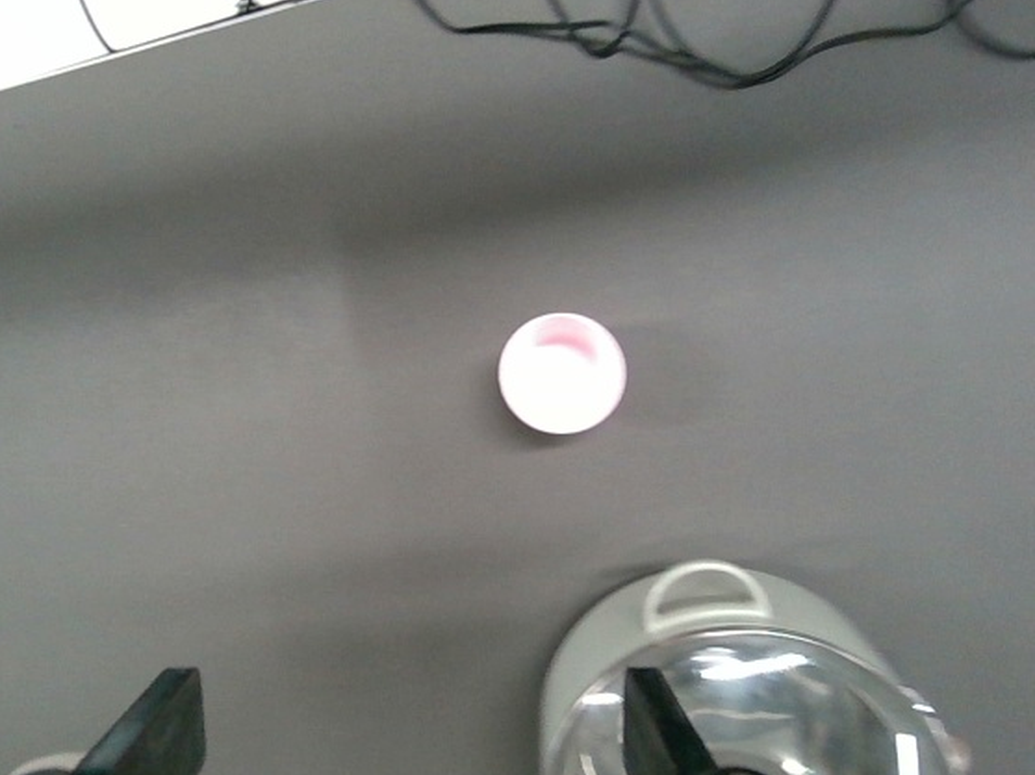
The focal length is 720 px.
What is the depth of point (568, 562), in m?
0.56
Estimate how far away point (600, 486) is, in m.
0.55
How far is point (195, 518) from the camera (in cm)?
60.5
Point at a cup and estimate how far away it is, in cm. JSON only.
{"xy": [562, 373], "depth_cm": 52.2}
